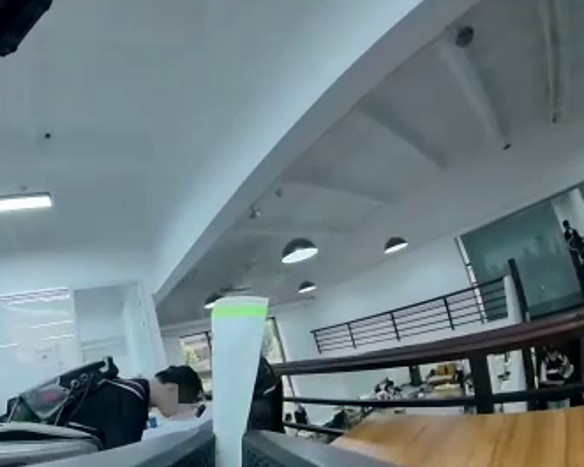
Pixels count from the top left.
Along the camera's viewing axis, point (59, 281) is 2.61 m out.
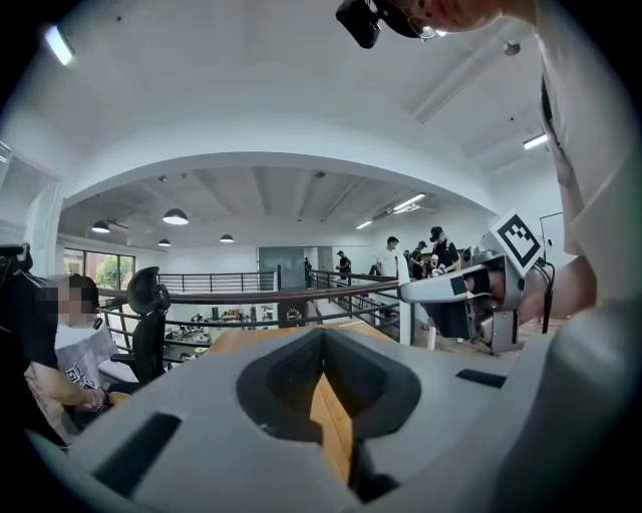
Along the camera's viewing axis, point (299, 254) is 7.31 m out.
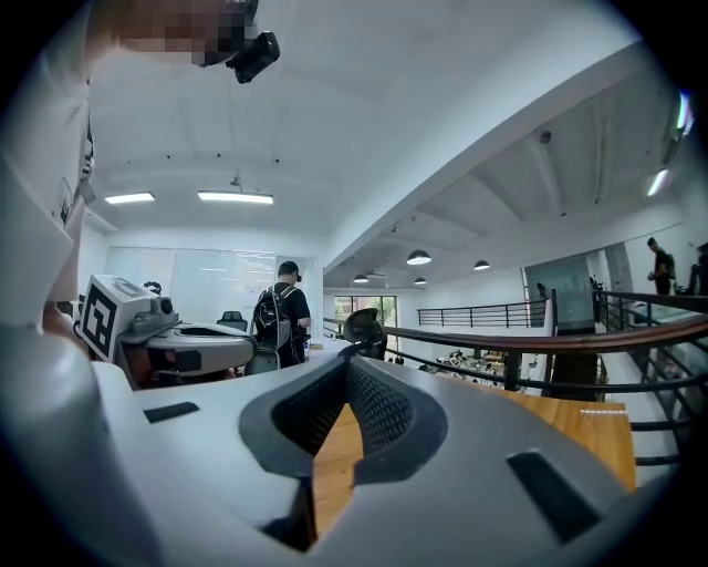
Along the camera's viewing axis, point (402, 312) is 7.75 m out.
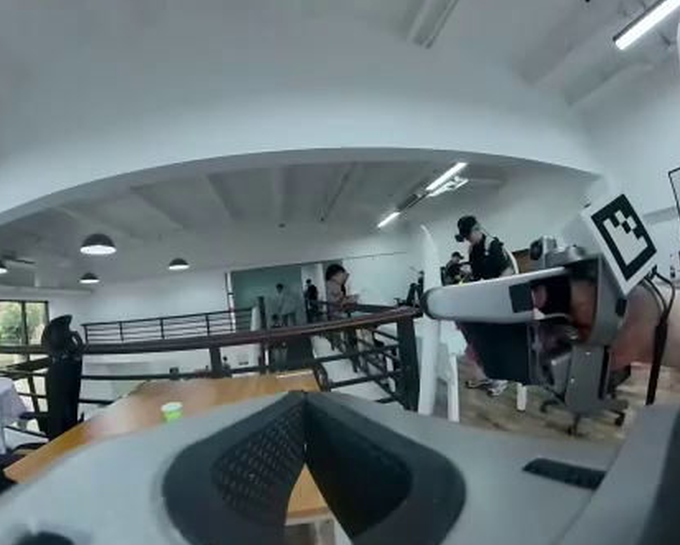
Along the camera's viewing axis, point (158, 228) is 5.80 m out.
